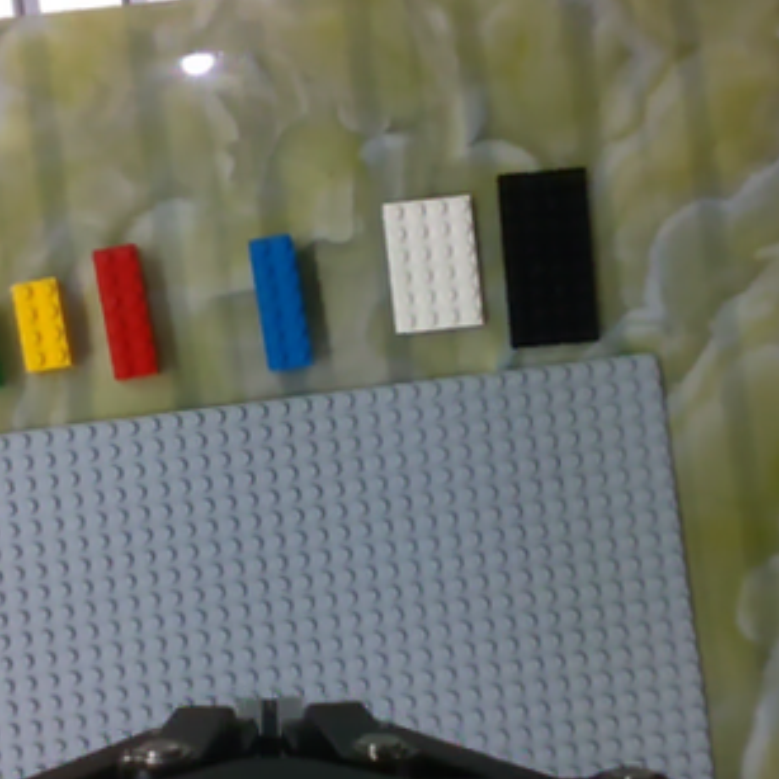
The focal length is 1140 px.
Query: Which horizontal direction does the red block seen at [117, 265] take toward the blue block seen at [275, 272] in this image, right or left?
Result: right
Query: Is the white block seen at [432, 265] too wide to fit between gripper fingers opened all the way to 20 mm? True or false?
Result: True.
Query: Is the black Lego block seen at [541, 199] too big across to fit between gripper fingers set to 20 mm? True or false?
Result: True.
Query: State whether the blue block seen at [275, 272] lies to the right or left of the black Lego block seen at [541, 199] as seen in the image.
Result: left
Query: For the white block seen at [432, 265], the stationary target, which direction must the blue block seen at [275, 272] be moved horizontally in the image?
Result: right
